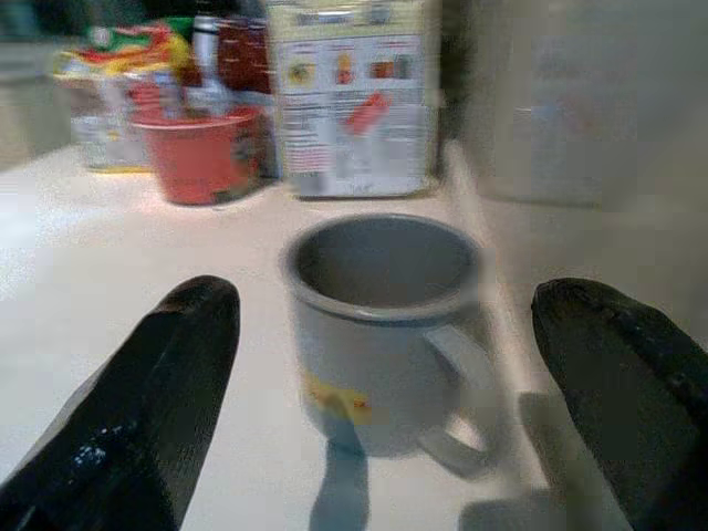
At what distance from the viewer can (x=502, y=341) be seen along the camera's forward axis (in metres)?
0.205

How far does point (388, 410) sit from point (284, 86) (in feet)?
1.011

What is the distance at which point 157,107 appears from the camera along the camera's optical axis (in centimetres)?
49.4

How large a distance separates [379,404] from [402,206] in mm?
270

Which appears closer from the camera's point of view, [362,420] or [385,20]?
[362,420]

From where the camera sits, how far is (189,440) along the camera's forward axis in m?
0.072

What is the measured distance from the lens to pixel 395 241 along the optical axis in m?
0.205

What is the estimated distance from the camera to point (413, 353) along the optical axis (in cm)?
15.3

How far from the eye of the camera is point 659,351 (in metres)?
0.066

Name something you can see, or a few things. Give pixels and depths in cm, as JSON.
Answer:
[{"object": "mug", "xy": [383, 328], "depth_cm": 14.7}]

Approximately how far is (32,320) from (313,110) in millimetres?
261

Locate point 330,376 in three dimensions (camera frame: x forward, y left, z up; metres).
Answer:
(0.168, 0.009, -0.043)

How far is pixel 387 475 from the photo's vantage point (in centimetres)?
17.7

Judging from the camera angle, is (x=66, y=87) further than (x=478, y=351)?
Yes

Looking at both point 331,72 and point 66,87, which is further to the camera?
point 66,87

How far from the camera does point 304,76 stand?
38.0 centimetres

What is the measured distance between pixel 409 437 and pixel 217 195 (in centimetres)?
32.4

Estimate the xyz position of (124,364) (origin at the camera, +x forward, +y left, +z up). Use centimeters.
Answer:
(6.4, 3.3, -1.5)
